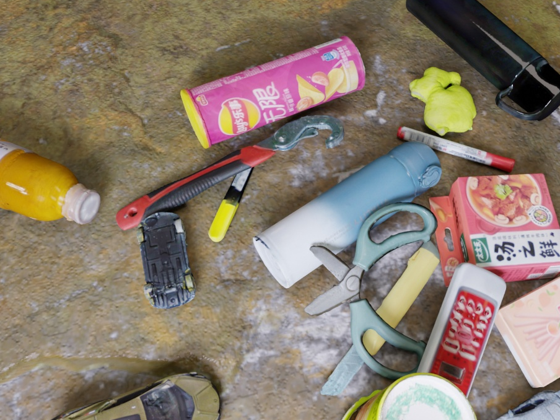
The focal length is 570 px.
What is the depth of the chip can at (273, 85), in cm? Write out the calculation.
Opposite edges: (189, 120), (362, 63)
Actual span across the line of sight ≈ 21.9 cm
Apparent span = √((362 − 189)² + (120 − 63)²) = 182 px
Distance from the camera = focal length × actual span ÷ apparent span = 570 × 21.9 ÷ 182 = 68.6 cm
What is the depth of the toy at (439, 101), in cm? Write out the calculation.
Opposite edges: (430, 67), (461, 132)
Actual span across the line of sight ≈ 9.2 cm
Apparent span = √((461 − 430)² + (132 − 67)²) = 72 px
Distance from the camera = focal length × actual span ÷ apparent span = 570 × 9.2 ÷ 72 = 72.8 cm
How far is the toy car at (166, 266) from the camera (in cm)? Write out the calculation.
Opposite edges: (156, 212), (173, 307)
Actual span across the line of sight ≈ 10.0 cm
Apparent span = √((173 − 156)² + (307 − 212)²) = 97 px
Distance from the camera = focal length × actual span ÷ apparent span = 570 × 10.0 ÷ 97 = 58.8 cm
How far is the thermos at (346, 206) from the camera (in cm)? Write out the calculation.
Opposite edges: (264, 265), (436, 155)
Actual span across the line of sight ≈ 22.1 cm
Apparent span = √((436 − 264)² + (265 − 155)²) = 204 px
Distance from the camera = focal length × actual span ÷ apparent span = 570 × 22.1 ÷ 204 = 61.8 cm
